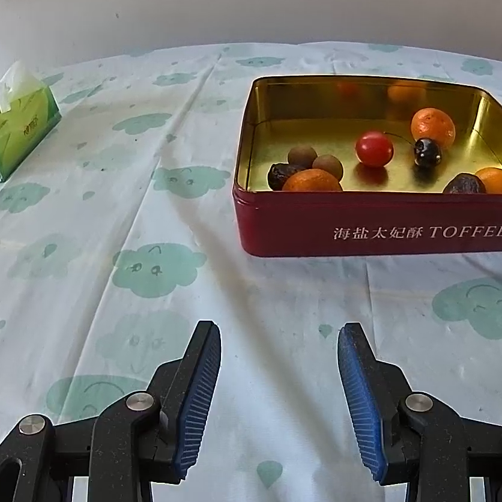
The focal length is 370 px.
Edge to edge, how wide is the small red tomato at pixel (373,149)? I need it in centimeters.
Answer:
3.1cm
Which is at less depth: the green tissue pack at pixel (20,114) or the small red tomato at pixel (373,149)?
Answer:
The small red tomato
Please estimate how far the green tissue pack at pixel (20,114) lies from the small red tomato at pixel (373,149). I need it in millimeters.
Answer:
381mm
